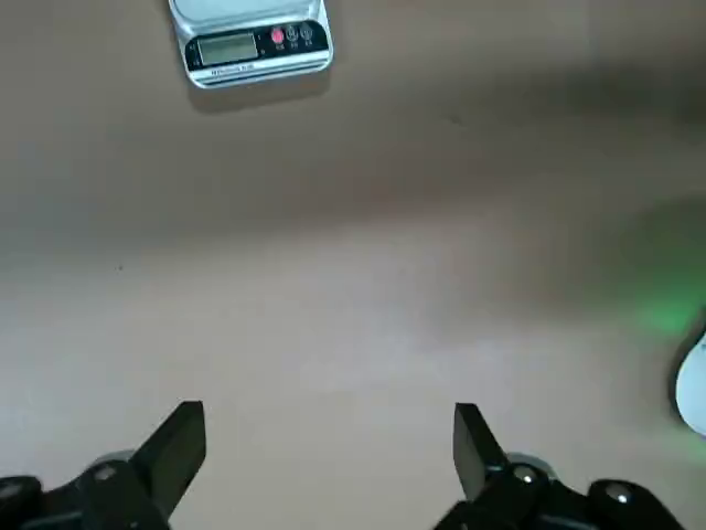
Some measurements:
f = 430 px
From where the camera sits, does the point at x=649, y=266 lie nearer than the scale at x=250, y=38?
no

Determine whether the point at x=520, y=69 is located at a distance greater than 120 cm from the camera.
no

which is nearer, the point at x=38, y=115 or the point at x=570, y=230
the point at x=38, y=115

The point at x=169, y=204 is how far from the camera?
44 cm

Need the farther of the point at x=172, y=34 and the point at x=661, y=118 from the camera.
the point at x=661, y=118

